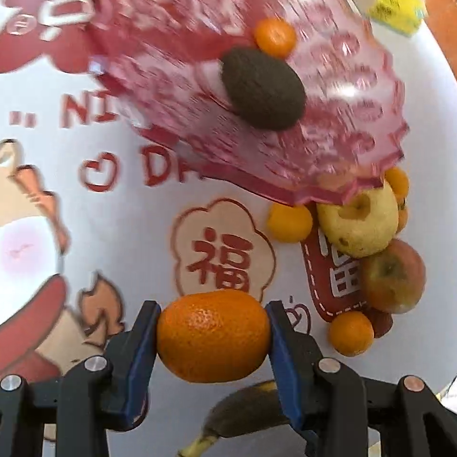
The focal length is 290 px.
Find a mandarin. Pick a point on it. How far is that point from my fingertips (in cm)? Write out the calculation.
Where the fingertips would meet: at (207, 312), depth ≈ 13.1 cm
Mandarin: at (212, 337), depth ≈ 9.4 cm
Forward = object depth - fingertip depth = 9.4 - 13.1 = -3.7 cm
Right of the fingertips ≈ 0.2 cm
Down from the fingertips ≈ -0.1 cm
Distance = √(forward² + right² + down²) = √((-3.7)² + 0.2² + (-0.1)²) = 3.7 cm
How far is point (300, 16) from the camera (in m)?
0.234
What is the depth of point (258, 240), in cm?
22.9
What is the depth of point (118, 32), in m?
0.161
